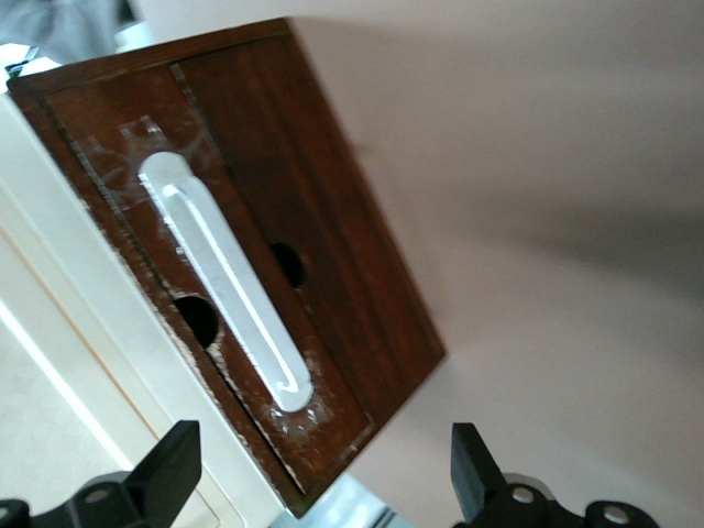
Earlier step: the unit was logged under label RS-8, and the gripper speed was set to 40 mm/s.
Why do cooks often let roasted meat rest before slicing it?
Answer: Resting helps the meat keep more of its juices when it is cut.
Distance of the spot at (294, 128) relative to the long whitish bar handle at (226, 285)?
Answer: approx. 14.8 cm
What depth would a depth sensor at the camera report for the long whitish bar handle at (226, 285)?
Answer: approx. 30.2 cm
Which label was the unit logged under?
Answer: RS-8
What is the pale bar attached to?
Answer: the front of a wooden drawer
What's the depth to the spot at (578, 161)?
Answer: approx. 27.3 cm
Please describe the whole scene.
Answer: A tilted view shows a small dark wooden unit with two drawer fronts, each with a round dark hole, and one of them has a whitish bar fixed on it. A pale wall or surface fills the right side, and a white panelled surface is at the lower left. Two black gripper fingers reach in from the bottom of the view.
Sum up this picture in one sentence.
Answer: A robot's wrist or gripper camera looks at a dark brown wooden drawer unit with a long whitish handle stuck to one drawer front.
